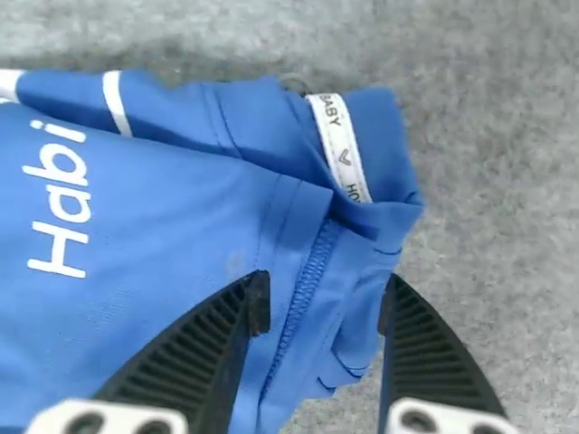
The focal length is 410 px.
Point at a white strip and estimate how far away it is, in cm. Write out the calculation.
Pixel: (328, 106)
Edge pixels: (324, 94), (359, 201)
Span in the image = √((359 - 324)² + (201 - 94)²) = 113 px
Physical span ≈ 3.7 cm
Depth = focal length × physical span / span in the image = 410 × 3.7 / 113 = 13.4 cm
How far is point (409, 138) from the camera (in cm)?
15.1
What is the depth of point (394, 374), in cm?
8.8
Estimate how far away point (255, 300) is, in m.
0.119
